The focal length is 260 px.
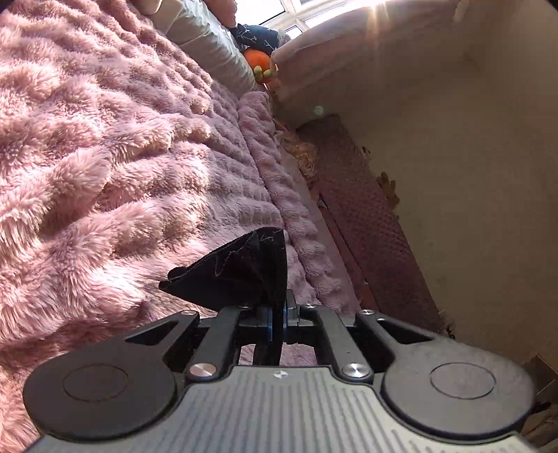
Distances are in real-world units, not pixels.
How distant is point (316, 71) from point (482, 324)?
2.483m

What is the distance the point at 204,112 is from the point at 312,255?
512 mm

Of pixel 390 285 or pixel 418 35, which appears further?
pixel 390 285

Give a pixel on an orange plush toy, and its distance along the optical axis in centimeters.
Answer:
(258, 62), 115.6 centimeters

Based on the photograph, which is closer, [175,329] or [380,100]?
[175,329]

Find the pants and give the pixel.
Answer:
[241, 272]

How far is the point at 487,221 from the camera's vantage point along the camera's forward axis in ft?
5.792

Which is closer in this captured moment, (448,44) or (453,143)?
(448,44)

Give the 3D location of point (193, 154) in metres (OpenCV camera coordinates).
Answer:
(-0.152, -0.139, 0.431)

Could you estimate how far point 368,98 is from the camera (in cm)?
184.2

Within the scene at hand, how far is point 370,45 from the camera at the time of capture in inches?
45.73

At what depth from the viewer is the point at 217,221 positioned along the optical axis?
1.350 ft

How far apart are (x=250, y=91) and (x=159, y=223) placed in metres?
0.952

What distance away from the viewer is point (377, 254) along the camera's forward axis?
181.1cm

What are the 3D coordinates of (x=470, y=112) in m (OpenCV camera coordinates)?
(1.759, -1.108, 1.733)

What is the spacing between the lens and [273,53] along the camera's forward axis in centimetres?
113.2

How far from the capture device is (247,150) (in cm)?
82.0

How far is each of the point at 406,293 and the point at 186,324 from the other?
200.1 cm

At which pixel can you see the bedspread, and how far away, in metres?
(104, 156), 0.219 metres

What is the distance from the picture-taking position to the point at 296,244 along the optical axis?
78.3 centimetres
